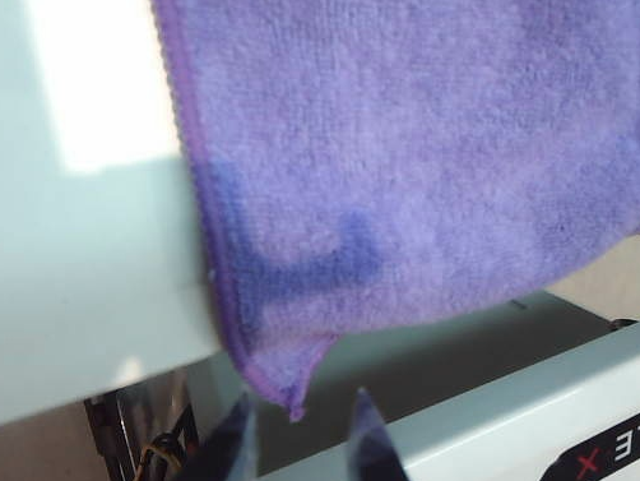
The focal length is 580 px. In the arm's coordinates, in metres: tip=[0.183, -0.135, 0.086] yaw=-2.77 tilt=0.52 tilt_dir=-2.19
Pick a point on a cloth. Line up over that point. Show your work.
Cloth: at (450, 84)
Spot straight below the gripper: (225, 282)
Error right in the image ≈ 0.066 m
Error up in the image ≈ 0.049 m
Image right, in the arm's axes = (cos(yaw), sin(yaw)) = (cos(-2.77), sin(-2.77)) = (-0.932, -0.363)
Image up, in the arm's axes = (-sin(yaw), cos(yaw)) = (0.363, -0.932)
Move = error right * image right + error up * image up = 0.066 * (-0.932, -0.363) + 0.049 * (0.363, -0.932) = (-0.044, -0.070) m
Target = tip + move = (0.183, -0.135) + (-0.044, -0.070) = (0.139, -0.205) m
Distance to move = sqrt((-0.044)^2 + (-0.070)^2) = 0.083 m
Already lined up (within 0.02 m)? 0.083 >= 0.02, so no
